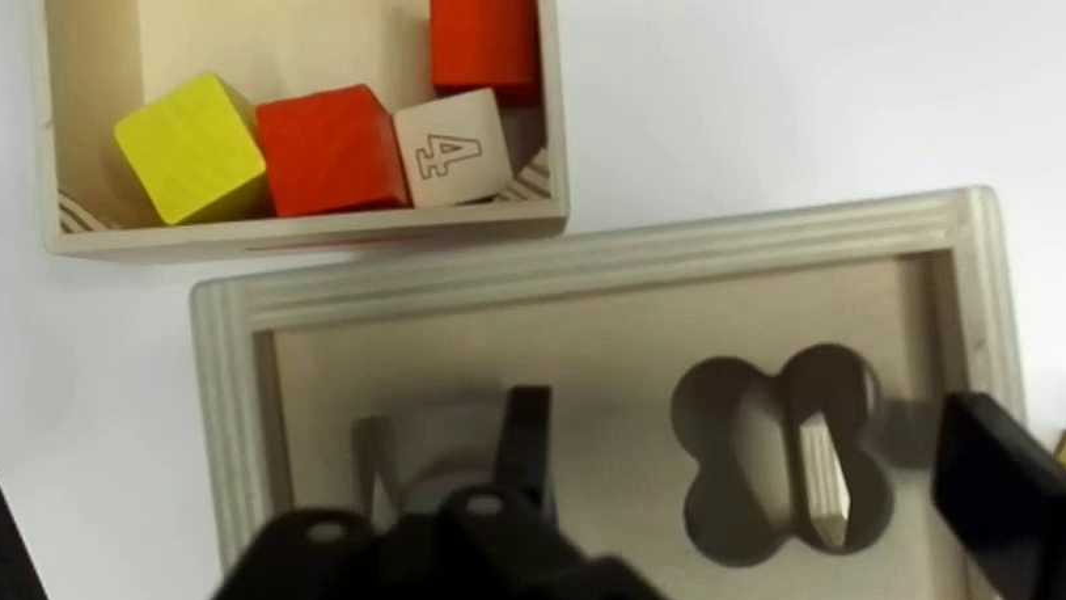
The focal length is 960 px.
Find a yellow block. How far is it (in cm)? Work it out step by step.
Pixel: (183, 139)
Edges: (167, 95), (236, 218)
Size in the image = √((236 − 167)² + (218 − 95)²) = 141 px
Actual size ≈ 3.4 cm
Depth = focal length × actual size ÷ size in the image = 960 × 3.4 ÷ 141 = 23.1 cm
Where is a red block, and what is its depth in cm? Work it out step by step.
Pixel: (324, 132)
Edges: (318, 93), (342, 210)
Size in the image = √((342 − 318)² + (210 − 93)²) = 119 px
Actual size ≈ 2.9 cm
Depth = focal length × actual size ÷ size in the image = 960 × 2.9 ÷ 119 = 23.4 cm
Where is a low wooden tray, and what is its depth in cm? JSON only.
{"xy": [591, 316], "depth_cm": 16.9}
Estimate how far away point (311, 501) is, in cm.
17.1
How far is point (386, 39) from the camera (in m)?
0.298
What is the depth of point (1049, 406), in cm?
30.5
